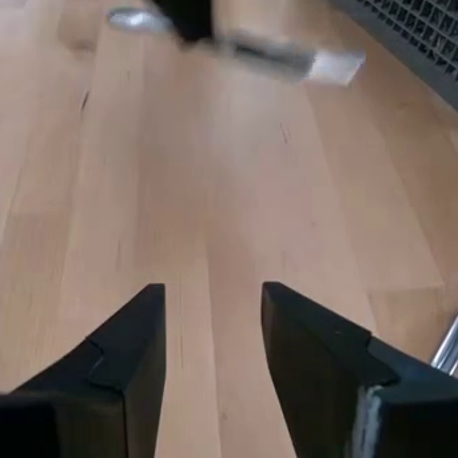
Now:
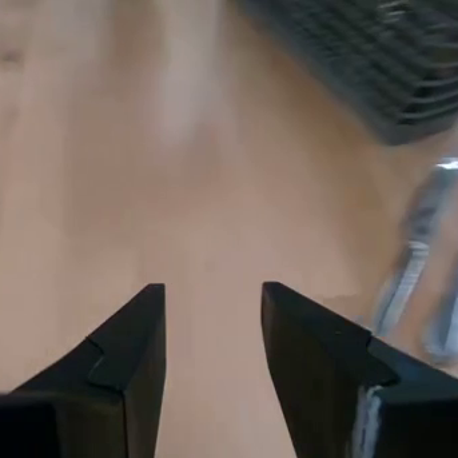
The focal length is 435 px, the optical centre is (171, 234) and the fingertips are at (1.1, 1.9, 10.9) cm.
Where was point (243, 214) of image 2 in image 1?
[319, 202]
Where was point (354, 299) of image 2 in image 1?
[441, 294]
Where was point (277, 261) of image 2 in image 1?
[355, 251]
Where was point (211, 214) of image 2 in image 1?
[285, 201]
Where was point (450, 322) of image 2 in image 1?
out of view
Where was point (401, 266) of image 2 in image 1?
out of view
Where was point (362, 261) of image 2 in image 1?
[451, 253]
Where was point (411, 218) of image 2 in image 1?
out of view
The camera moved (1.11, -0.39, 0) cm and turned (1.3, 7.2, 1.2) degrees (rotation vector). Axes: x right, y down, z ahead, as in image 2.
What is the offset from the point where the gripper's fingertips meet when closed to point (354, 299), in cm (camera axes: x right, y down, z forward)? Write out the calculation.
Match in image 1: (441, 294)
Lens distortion: small, but the point shifts too little to triangulate reliably
Depth by eye ≈ 27.1 cm
Right of the camera = (x − centre x) × depth ÷ focal length = (354 − 171) × 27.1 ÷ 435 = 11.4 cm
Down from the camera = (y − centre y) × depth ÷ focal length = (299 − 234) × 27.1 ÷ 435 = 4.0 cm
From the fingertips = (right, down, depth) − fingertips = (11.4, 4.0, 27.1) − (1.1, 1.9, 10.9) = (10.3, 2.1, 16.2) cm
Between the fingers? no
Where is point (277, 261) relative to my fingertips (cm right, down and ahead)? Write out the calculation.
Match in image 1: (355, 251)
Lens distortion: small
Corrected for the turn = (355, 251) rotated by (-1.3, -7.2, -1.2) degrees = (294, 257)
Disparity in x = 294 − 277 = 17 px
Pixels from centre = 294 − 171 = 123 px
Depth = (focal length × move right − pixels from centre × move ahead) ÷ disparity = (435 × 1.11 − 123 × 0) ÷ 17 = (482.85 − 0) ÷ 17 = 482.85 ÷ 17 = 28.4 cm
Right of the camera = (x − centre x) × depth ÷ focal length = (277 − 171) × 28.4 ÷ 435 = 6.9 cm
Down from the camera = (y − centre y) × depth ÷ focal length = (261 − 234) × 28.4 ÷ 435 = 1.8 cm
From the fingertips = (right, down, depth) − fingertips = (6.9, 1.8, 28.4) − (1.1, 1.9, 10.9) = (5.8, -0.1, 17.5) cm
Between the fingers? no
